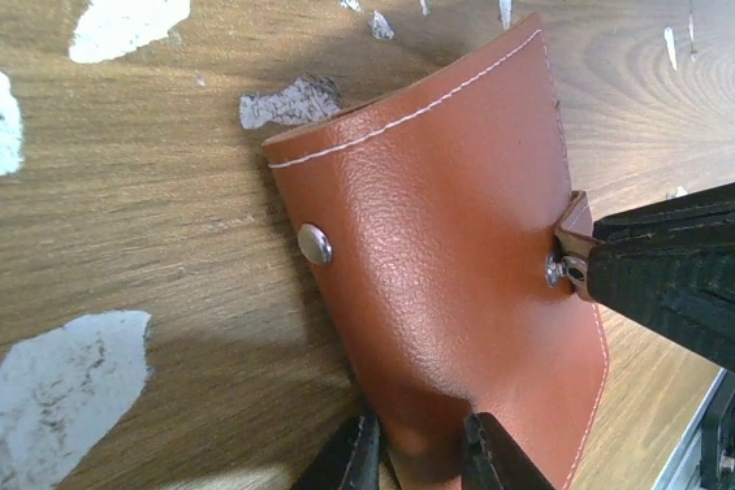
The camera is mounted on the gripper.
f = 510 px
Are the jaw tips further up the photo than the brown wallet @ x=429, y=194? no
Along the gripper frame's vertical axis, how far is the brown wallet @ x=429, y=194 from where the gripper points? 4.6 centimetres up
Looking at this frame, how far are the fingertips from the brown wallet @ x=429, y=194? 4.7 centimetres
